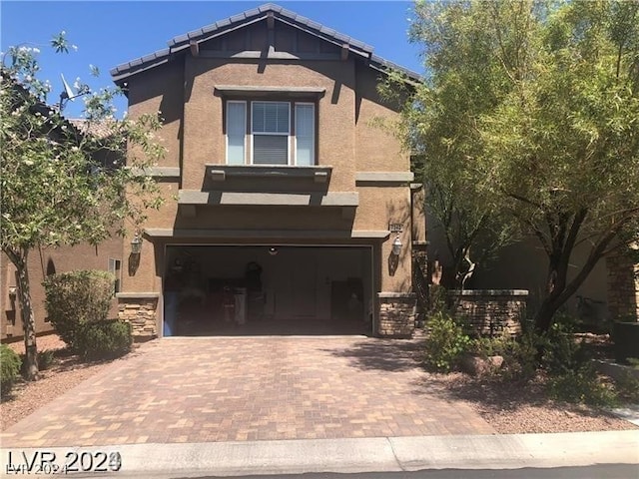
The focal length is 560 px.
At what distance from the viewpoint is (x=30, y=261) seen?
535 inches

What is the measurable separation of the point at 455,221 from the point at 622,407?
10855 millimetres

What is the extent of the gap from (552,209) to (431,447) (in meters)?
4.24

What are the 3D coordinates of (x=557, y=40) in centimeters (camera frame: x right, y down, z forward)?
(369, -309, 874)

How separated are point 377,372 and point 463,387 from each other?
163cm

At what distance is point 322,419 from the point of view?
7.27m

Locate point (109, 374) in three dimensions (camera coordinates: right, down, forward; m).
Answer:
(-3.67, 2.36, 9.84)

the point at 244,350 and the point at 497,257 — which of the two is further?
the point at 497,257

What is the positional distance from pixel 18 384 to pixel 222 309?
354 inches

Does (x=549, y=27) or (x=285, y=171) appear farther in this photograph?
(x=285, y=171)

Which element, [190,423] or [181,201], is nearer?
[190,423]

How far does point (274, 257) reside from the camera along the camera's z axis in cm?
1970

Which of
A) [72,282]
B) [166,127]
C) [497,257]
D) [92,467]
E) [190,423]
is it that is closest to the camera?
[92,467]

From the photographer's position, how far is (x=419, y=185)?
1457 cm

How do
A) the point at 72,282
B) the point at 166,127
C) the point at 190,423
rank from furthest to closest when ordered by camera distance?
1. the point at 166,127
2. the point at 72,282
3. the point at 190,423

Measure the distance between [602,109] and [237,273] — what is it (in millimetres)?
14587

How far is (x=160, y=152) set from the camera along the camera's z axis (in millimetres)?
10625

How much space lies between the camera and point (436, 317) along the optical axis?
34.1ft

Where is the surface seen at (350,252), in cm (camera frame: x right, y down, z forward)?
(108, 46, 1936)

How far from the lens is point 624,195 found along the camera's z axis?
7.49 metres

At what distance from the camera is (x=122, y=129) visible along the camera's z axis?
10266 mm

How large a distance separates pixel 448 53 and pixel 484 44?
2.62 ft

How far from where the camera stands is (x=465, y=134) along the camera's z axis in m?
8.94
